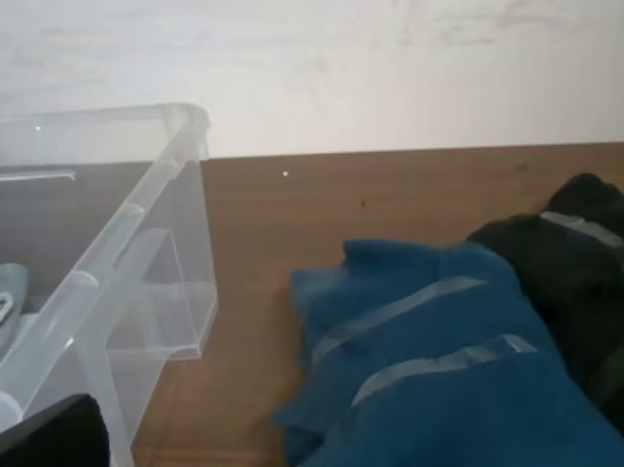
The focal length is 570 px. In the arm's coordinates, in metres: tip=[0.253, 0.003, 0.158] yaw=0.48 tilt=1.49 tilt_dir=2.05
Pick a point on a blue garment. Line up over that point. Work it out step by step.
Blue garment: at (450, 441)
Spot straight below the gripper: below the picture
Offset right in the picture: about 0.020 m
Offset up in the picture: about 0.071 m
Picture right, in the arm's axes = (cos(yaw), sin(yaw)) = (cos(0.48), sin(0.48)) = (0.887, 0.462)
Picture up, in the arm's axes = (-sin(yaw), cos(yaw)) = (-0.462, 0.887)
Move = offset right * picture right + offset up * picture up = 0.020 * (0.887, 0.462) + 0.071 * (-0.462, 0.887) = (-0.015, 0.072) m
New position = tip + move = (0.253, 0.003) + (-0.015, 0.072) = (0.238, 0.075) m
Distance to move = sqrt((-0.015)^2 + 0.072^2) = 0.074 m
Lined up already (within 0.02 m)? 0.074 >= 0.02, so no
